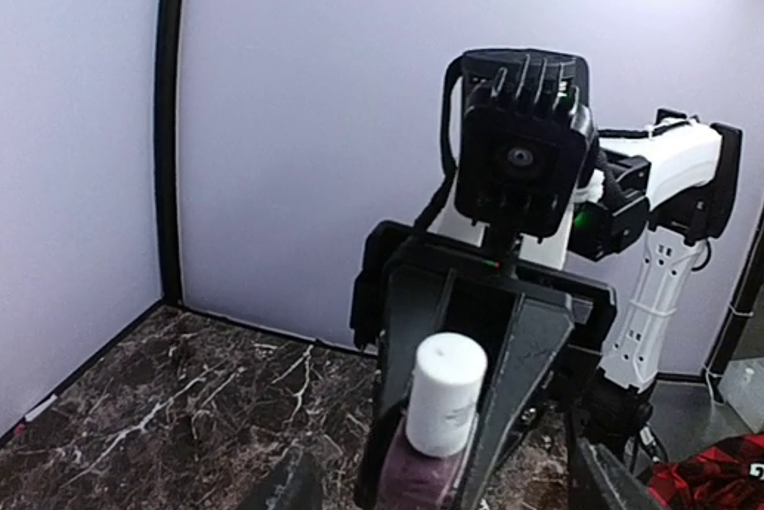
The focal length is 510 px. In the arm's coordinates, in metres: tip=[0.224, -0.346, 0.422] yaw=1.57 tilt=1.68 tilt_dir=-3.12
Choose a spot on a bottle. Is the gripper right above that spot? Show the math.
Bottle: pixel (447, 393)
Where the gripper would land: below the picture
Offset right in the picture ≈ -0.001 m
Offset up in the picture ≈ 0.019 m
Picture right, in the arm's axes = (cos(yaw), sin(yaw)) = (cos(1.57), sin(1.57)) = (0.001, 1.000)
Picture up, in the arm's axes = (-sin(yaw), cos(yaw)) = (-1.000, 0.001)
Move = offset right × picture right + offset up × picture up = -0.001 × (0.001, 1.000) + 0.019 × (-1.000, 0.001) = (-0.019, -0.001) m
Target = tip + move = (0.224, -0.346) + (-0.019, -0.001) = (0.205, -0.347) m
Distance to move = √((-0.019)² + (-0.001)²) = 0.019 m
Lined up (within 0.02 m)? 0.019 < 0.02, so yes
